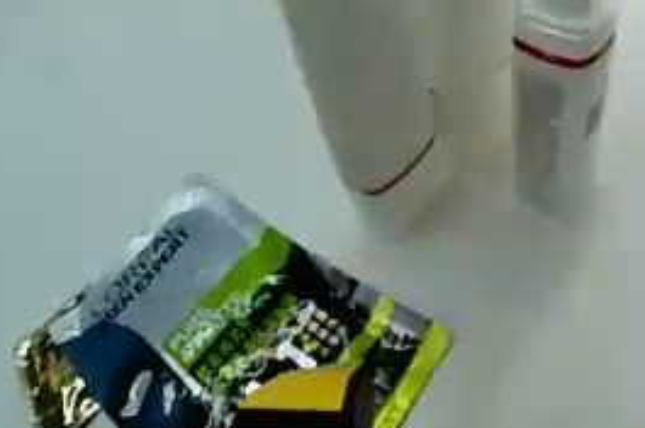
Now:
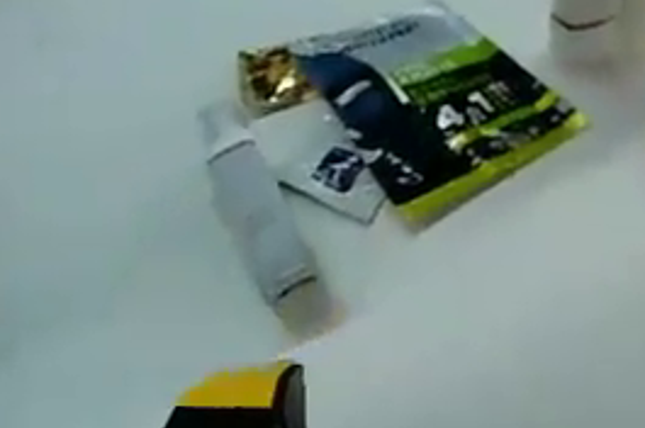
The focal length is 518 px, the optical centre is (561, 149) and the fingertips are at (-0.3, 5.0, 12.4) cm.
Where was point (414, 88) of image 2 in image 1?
[203, 365]
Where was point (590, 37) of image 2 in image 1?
[408, 182]
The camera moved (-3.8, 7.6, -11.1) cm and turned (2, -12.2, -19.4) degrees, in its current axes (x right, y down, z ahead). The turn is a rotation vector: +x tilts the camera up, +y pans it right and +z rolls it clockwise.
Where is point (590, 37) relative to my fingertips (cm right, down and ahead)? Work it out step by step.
In image 1: (408, 182)
Lens distortion: small
Without the rotation = (408, 182) rotated by (-2, 12.2, 19.4) degrees = (515, 166)
Shift in y = 166 - 37 = 129 px
Pixels from centre = 166 - 149 = 17 px
Depth = (focal length * move down - pixels from centre * move ahead) / shift = (518 * 7.6 - 17 * (-11.1)) / 129 = (3936.8 - (-188.7)) / 129 = 4125.5 / 129 = 32.0 cm
Right of the camera ≈ 1.8 cm
Down from the camera ≈ -7.1 cm
From the fingertips = (right, down, depth) - fingertips = (1.8, -7.1, 32.0) - (-0.3, 5.0, 12.4) = (2.1, -12.1, 19.6) cm
Between the fingers? no
